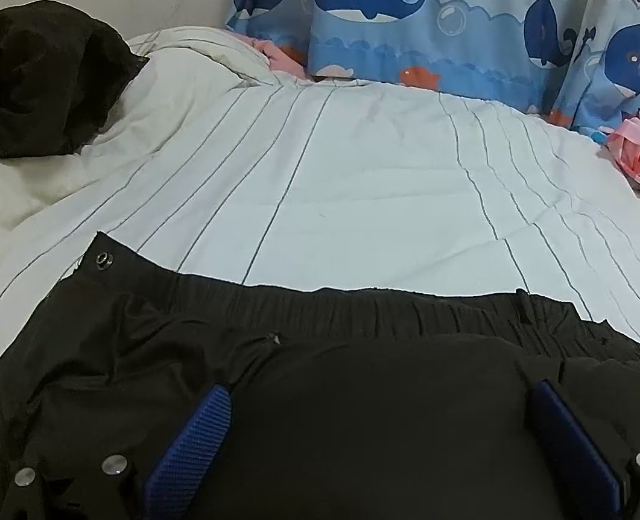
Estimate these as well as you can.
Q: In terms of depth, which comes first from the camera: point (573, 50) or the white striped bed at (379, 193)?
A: white striped bed at (379, 193)
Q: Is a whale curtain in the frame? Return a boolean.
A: true
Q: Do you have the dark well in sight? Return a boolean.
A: false
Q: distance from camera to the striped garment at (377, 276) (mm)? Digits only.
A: not found
